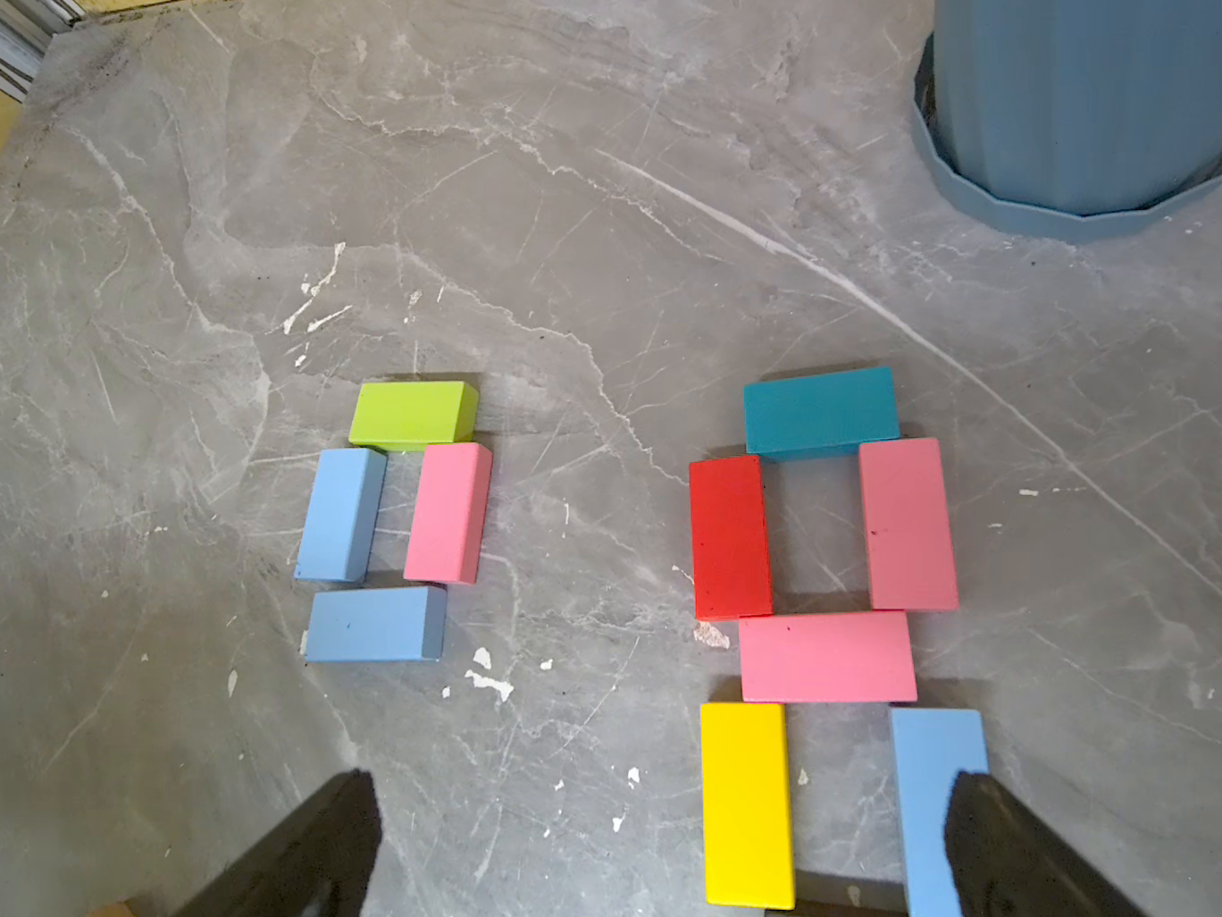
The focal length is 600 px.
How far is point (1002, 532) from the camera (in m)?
0.227
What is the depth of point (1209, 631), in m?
0.204
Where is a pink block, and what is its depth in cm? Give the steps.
Pixel: (811, 658)
Opposite edges: (741, 660), (912, 655)
Size in the image = sqrt((912 - 741)**2 + (660 - 655)**2) = 171 px
Physical size ~ 5.9 cm
Distance from the camera = focal length * physical size / size in the image = 600 * 5.9 / 171 = 20.7 cm
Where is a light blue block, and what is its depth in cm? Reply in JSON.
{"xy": [364, 625], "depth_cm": 26.7}
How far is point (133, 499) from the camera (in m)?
0.337
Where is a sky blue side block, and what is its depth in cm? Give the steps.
Pixel: (353, 468)
Opposite edges: (309, 509), (375, 521)
Size in the image = sqrt((375 - 309)**2 + (521 - 509)**2) = 67 px
Physical size ~ 3.3 cm
Distance from the camera = focal length * physical size / size in the image = 600 * 3.3 / 67 = 29.6 cm
